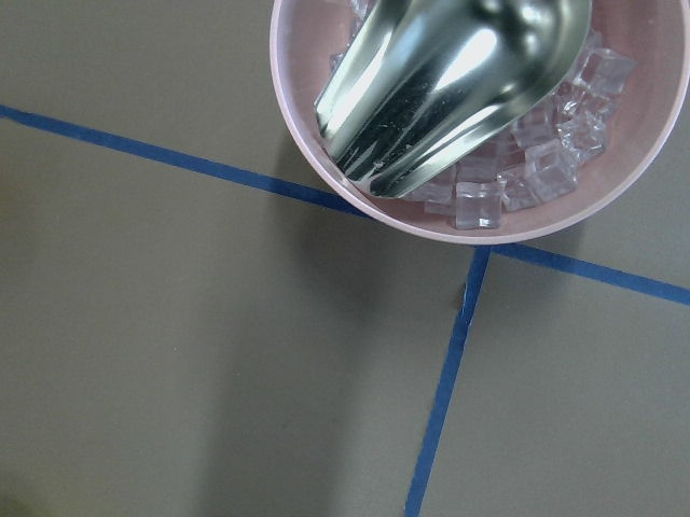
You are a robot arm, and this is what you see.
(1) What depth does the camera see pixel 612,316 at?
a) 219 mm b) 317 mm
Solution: b
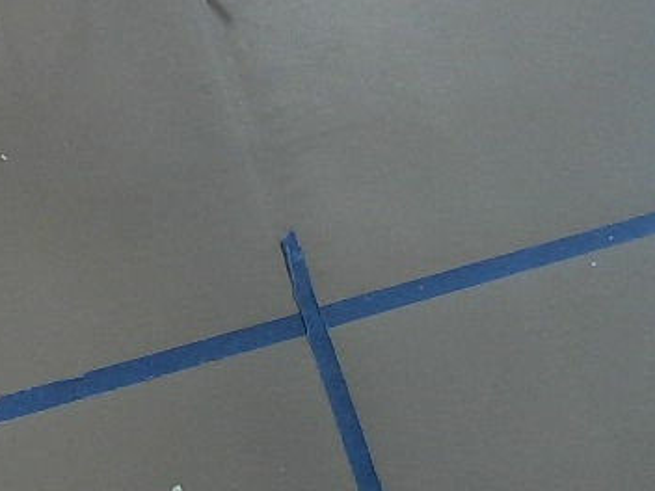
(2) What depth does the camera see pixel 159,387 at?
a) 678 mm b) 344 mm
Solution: b
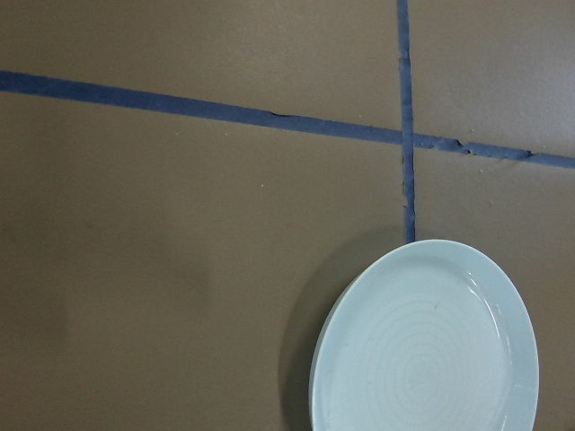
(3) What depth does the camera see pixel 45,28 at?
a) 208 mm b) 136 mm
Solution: a
